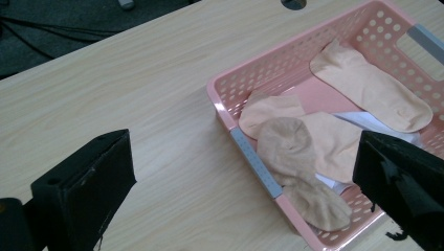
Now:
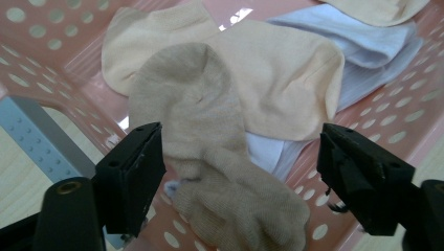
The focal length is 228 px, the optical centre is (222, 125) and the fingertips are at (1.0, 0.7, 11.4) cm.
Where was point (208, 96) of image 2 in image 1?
[296, 147]
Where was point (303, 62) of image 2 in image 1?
[351, 141]
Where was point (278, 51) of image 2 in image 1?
[338, 132]
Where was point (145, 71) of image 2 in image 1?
[267, 126]
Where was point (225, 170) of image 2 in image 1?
[311, 183]
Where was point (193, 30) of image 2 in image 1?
[290, 109]
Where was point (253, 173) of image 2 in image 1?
[325, 186]
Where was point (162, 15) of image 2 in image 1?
[276, 98]
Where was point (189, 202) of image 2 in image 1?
[290, 195]
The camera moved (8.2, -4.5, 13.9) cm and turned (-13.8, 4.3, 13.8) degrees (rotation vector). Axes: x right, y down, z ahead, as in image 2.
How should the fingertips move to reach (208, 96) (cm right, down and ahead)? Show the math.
Same point in image 1: (296, 147)
Lens distortion: small
With the camera's turn undone = (296, 147) rotated by (13.8, -4.3, -13.8) degrees = (275, 76)
Shift in x = 275 - 208 = 67 px
Pixels from centre = 275 - 222 = 53 px
Depth = (focal length * move right - pixels from centre * move ahead) / shift = (228 * 8.2 - 53 * 13.9) / 67 = (1869.6 - 736.7) / 67 = 1132.9 / 67 = 16.9 cm
Right of the camera = (x - centre x) * depth / focal length = (208 - 222) * 16.9 / 228 = -1.0 cm
Down from the camera = (y - centre y) * depth / focal length = (96 - 125) * 16.9 / 228 = -2.1 cm
From the fingertips = (right, down, depth) - fingertips = (-1.0, -2.1, 16.9) - (1.0, 0.7, 11.4) = (-2.0, -2.8, 5.5) cm
Between the fingers? no
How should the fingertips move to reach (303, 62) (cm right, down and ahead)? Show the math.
Same point in image 1: (351, 141)
Lens distortion: small, but the shift is too small to rely on once the turn is undone
Estimated depth ~ 16.3 cm
Right of the camera = (x - centre x) * depth / focal length = (303 - 222) * 16.3 / 228 = 5.8 cm
Down from the camera = (y - centre y) * depth / focal length = (62 - 125) * 16.3 / 228 = -4.5 cm
From the fingertips = (right, down, depth) - fingertips = (5.8, -4.5, 16.3) - (1.0, 0.7, 11.4) = (4.8, -5.2, 4.9) cm
Between the fingers? no
